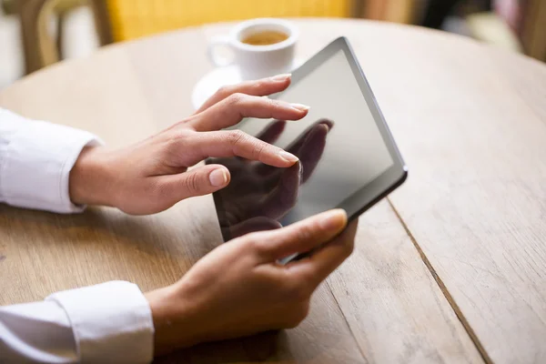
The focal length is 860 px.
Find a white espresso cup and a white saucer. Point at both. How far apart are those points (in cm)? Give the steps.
White espresso cup: pixel (257, 54), depth ≈ 81.2 cm
White saucer: pixel (219, 82), depth ≈ 86.0 cm
Difference in the image plane ≈ 4.3 cm
Depth difference = 86.0 - 81.2 = 4.8 cm
Distance = √(difference in the image plane² + depth difference²) = √(4.3² + 4.8²) = 6.4 cm
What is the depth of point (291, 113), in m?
0.691
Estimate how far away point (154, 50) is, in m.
0.941
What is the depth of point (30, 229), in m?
0.722
